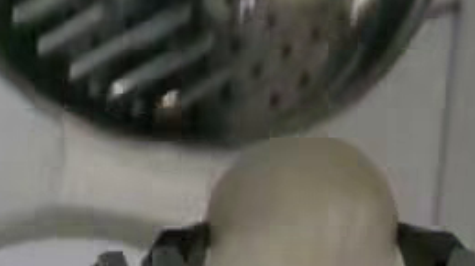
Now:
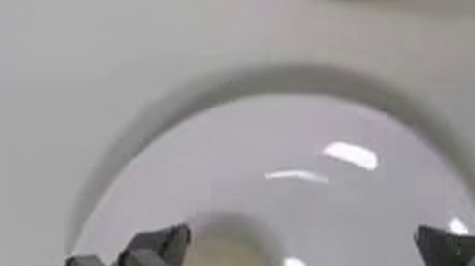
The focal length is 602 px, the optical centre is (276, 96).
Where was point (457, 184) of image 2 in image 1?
out of view
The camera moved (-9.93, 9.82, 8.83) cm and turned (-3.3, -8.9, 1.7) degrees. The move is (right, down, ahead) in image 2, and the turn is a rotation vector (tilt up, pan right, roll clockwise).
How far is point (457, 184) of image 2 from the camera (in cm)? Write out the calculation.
Same point in image 1: out of view, so can't triangulate
Depth by eye ~ 42.9 cm
